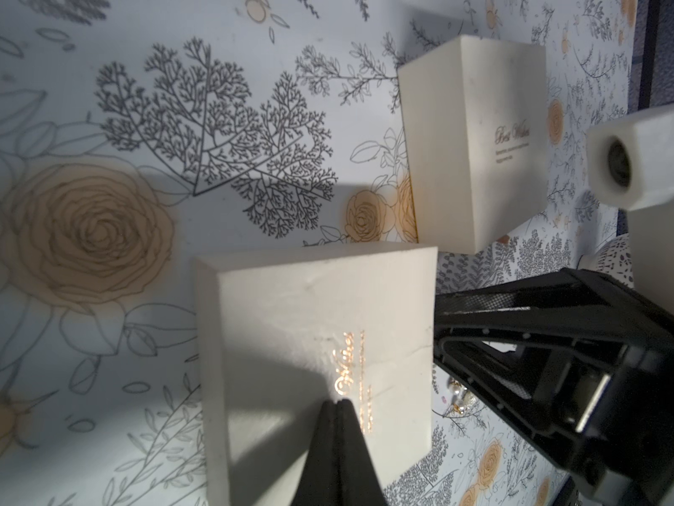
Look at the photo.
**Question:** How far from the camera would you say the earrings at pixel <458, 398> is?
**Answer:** 21.6 cm

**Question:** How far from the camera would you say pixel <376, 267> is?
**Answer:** 10.1 cm

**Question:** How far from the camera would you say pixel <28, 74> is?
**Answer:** 7.3 cm

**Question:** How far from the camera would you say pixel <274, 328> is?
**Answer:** 8.1 cm

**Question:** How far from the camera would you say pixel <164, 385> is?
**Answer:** 9.8 cm

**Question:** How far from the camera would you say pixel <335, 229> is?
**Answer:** 13.5 cm

